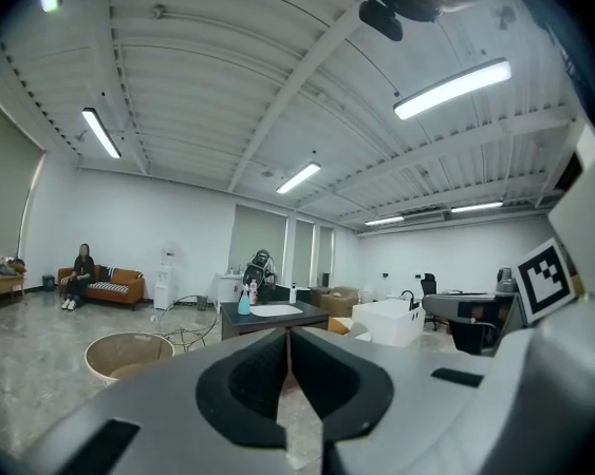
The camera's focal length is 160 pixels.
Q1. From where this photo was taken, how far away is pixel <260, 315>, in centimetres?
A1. 102.1

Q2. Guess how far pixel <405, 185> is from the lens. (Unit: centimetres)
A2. 288.5

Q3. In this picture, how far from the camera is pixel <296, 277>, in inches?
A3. 177.5

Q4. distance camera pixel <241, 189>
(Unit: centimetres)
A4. 355.0

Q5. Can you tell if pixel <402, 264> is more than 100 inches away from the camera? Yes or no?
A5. yes

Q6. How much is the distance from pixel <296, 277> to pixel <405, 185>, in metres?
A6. 3.531

